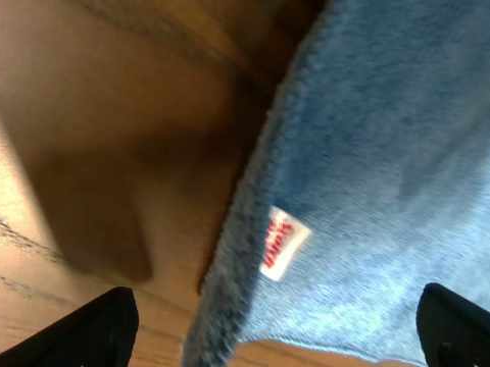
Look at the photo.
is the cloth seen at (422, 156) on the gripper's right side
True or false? True.
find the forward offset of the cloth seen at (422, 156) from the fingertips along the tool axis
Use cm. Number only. 3.7
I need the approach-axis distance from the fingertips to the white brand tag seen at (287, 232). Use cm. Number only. 2.0
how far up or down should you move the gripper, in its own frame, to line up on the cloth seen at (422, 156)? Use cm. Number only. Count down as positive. -3.0
